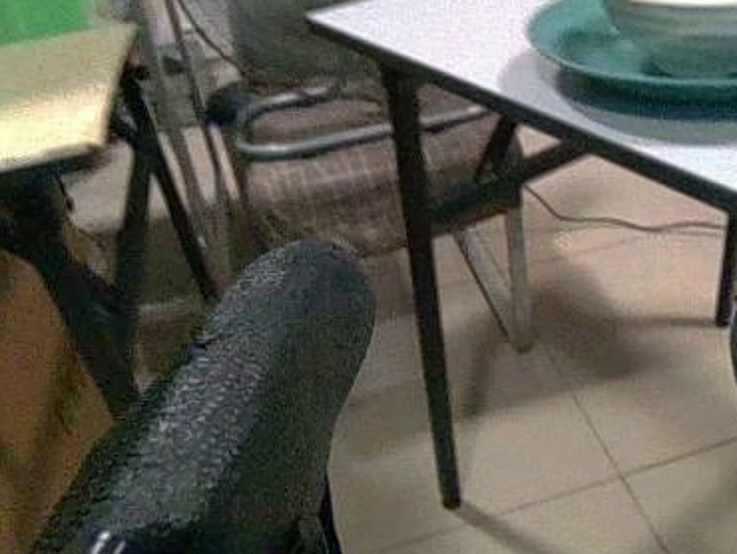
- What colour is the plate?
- The plate is teal green.
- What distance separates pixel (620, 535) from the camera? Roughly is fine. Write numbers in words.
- One thousand nine millimetres.
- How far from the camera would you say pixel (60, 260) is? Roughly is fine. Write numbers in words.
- Six hundred seventy-eight millimetres.
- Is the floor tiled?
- Yes, it's tiled.
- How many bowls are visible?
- One bowl
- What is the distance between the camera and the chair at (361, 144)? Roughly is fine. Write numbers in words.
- One thousand one hundred sixty-two millimetres.
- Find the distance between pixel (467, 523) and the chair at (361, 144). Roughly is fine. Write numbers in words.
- Five hundred thirty-four millimetres.
